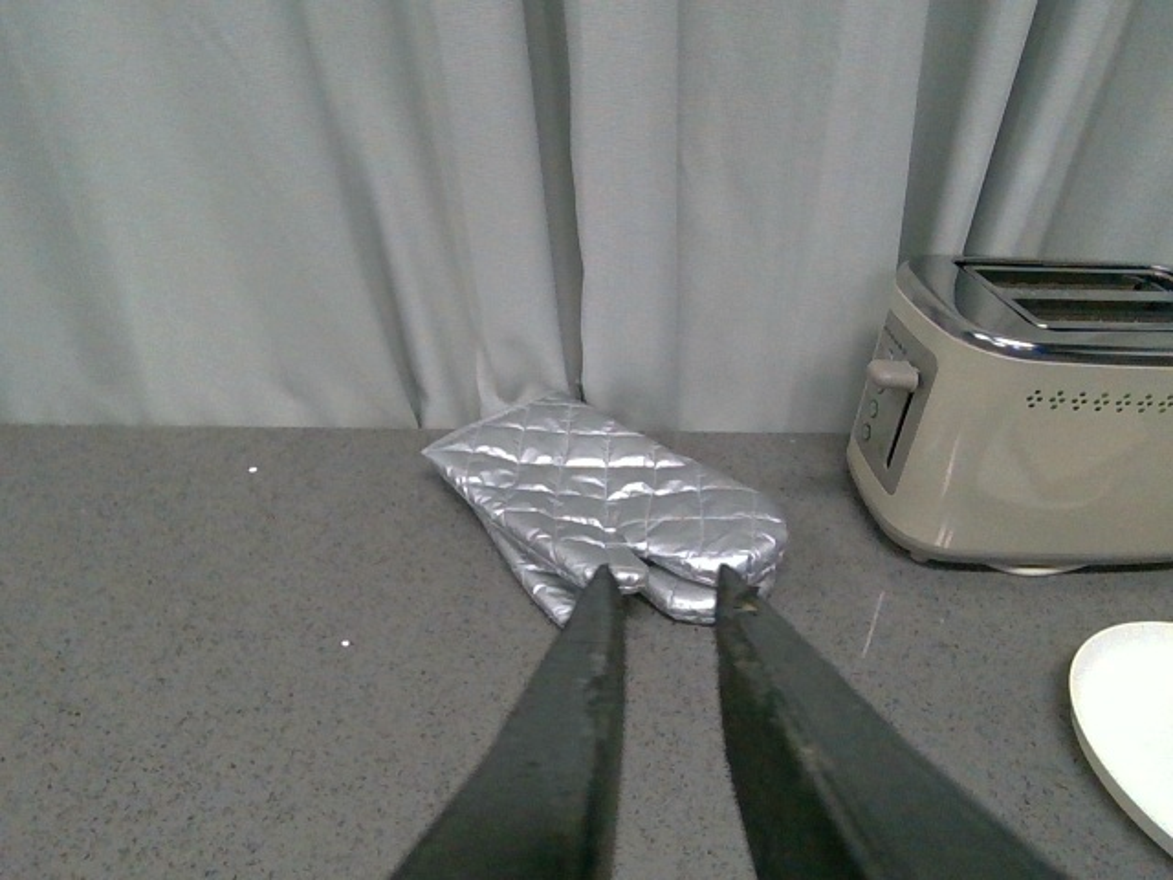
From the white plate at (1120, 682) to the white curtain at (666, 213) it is 0.431 metres.
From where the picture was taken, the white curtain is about 0.559 metres away.
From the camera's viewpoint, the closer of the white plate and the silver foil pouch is the white plate.
